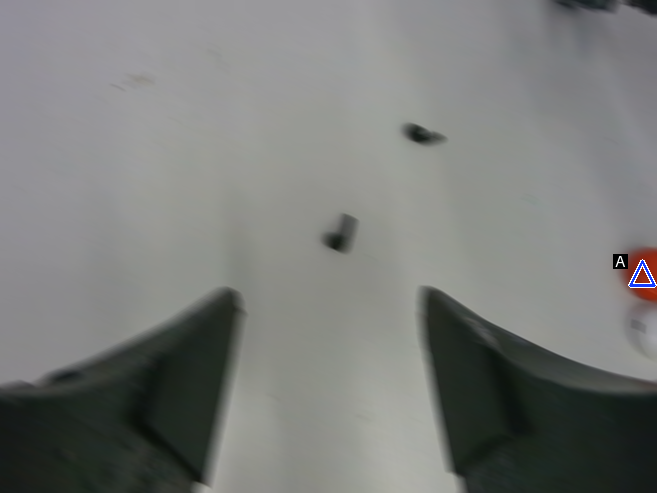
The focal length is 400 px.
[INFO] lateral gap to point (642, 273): Right by 0.281 m
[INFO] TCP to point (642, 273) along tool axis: 0.126 m
